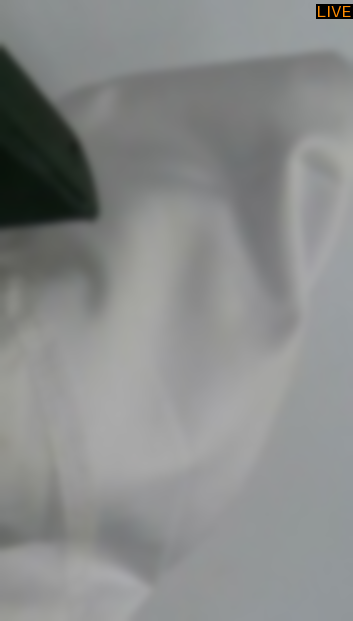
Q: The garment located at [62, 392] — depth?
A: ~10.0 centimetres.
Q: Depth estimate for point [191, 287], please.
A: ~12.1 centimetres.
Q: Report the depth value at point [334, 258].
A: ~28.4 centimetres.
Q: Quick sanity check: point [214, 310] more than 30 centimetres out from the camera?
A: No.
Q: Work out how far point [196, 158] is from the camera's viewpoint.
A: ~13.4 centimetres.
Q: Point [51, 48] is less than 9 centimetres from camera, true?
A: No.
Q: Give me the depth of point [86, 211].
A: ~10.0 centimetres.
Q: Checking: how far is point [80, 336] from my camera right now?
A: ~10.3 centimetres.
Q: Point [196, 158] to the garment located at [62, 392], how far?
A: ~5.8 centimetres.
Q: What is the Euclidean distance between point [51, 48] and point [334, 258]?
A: ~14.9 centimetres.
